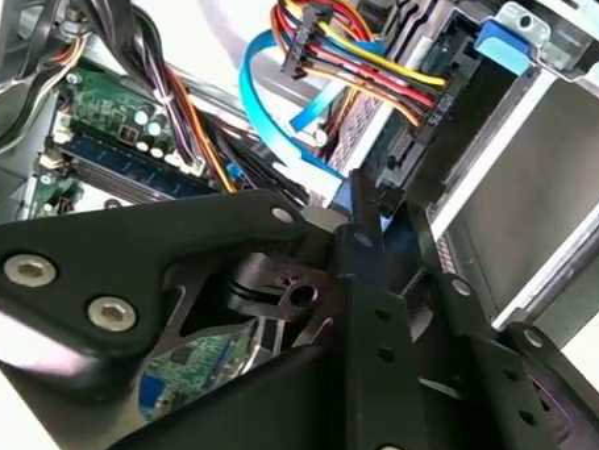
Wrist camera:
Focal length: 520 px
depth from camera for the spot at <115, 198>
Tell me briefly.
It's about 35.5 centimeters away.

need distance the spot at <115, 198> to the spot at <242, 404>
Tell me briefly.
Roughly 30.8 centimeters.

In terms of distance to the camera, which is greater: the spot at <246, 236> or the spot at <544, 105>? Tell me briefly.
The spot at <544, 105> is the more distant one.

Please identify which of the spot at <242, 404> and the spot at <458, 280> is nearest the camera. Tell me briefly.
The spot at <242, 404> is nearer.

